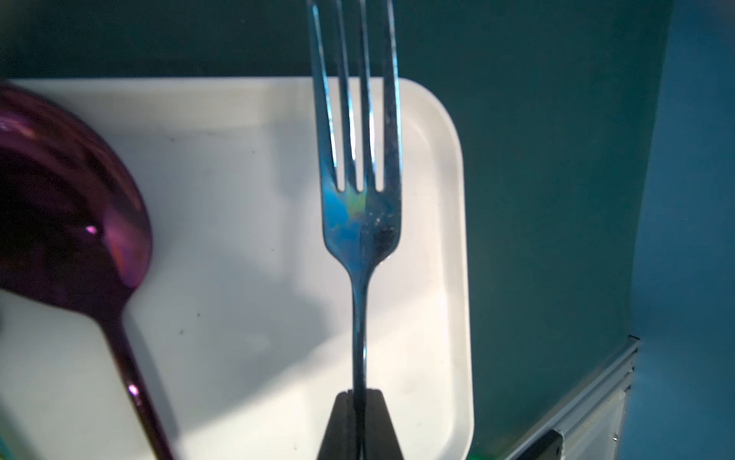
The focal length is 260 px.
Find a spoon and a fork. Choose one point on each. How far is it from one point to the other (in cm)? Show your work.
Spoon: pixel (75, 224), depth: about 6.4 cm
Fork: pixel (361, 214), depth: about 7.8 cm
Offset in the image plane: about 7.2 cm
Depth offset = 7.8 - 6.4 = 1.4 cm
Total distance = sqrt(offset in the image plane^2 + depth offset^2) = sqrt(7.2^2 + 1.4^2) = 7.3 cm
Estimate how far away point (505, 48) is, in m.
0.152
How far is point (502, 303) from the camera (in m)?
0.193
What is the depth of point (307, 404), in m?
0.123
